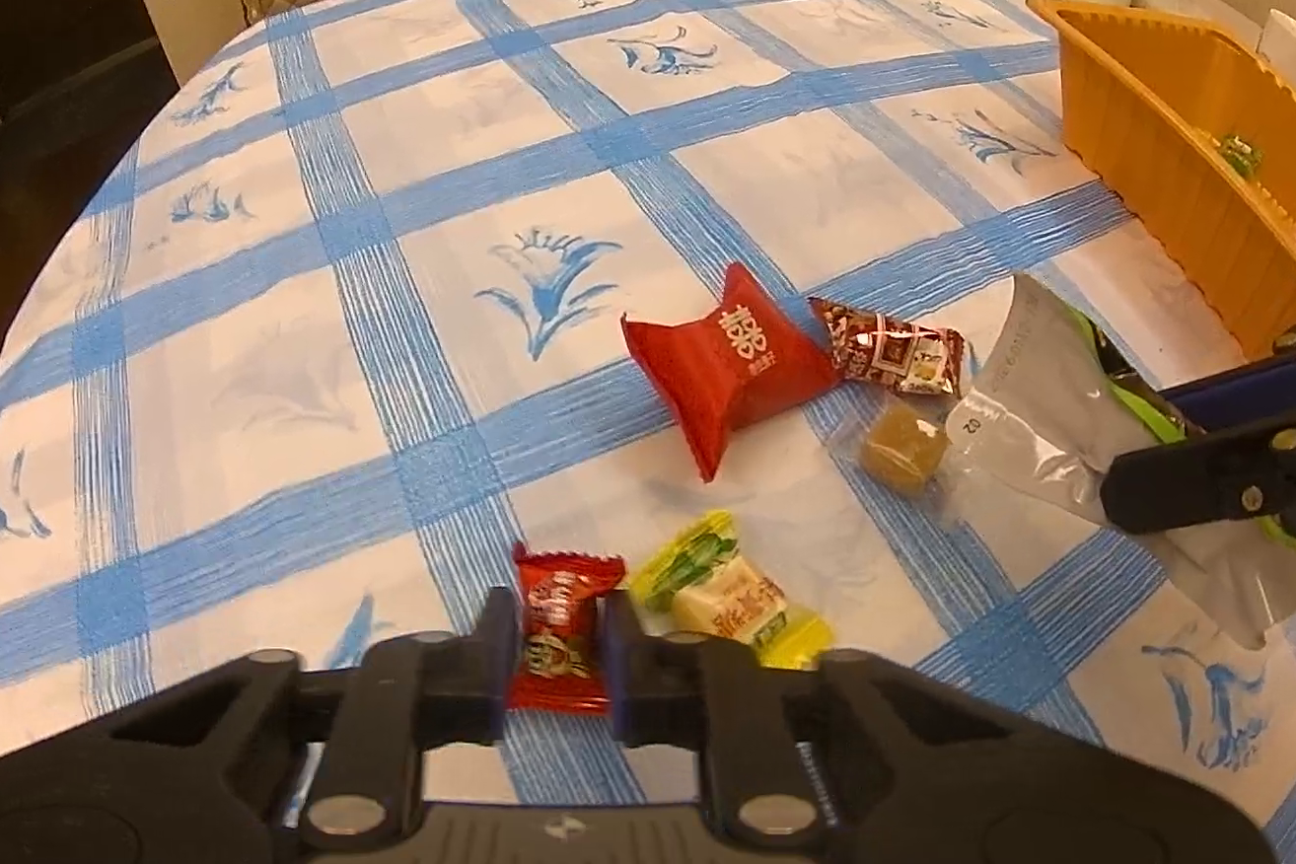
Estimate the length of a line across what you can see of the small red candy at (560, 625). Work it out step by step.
Real span: about 3.5 cm
Endpoints: (548, 711), (571, 552)
Apparent span = sqrt((571 - 548)^2 + (711 - 552)^2) = 161 px
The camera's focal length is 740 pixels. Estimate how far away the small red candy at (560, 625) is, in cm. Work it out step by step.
Depth = focal length * real span / apparent span = 740 * 3.5 / 161 = 16.1 cm
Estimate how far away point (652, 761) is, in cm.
15.8
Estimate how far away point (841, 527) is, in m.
0.19
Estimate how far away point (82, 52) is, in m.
2.12
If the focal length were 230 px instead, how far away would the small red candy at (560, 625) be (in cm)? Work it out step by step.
Depth = focal length * real span / apparent span = 230 * 3.5 / 161 = 5.0 cm
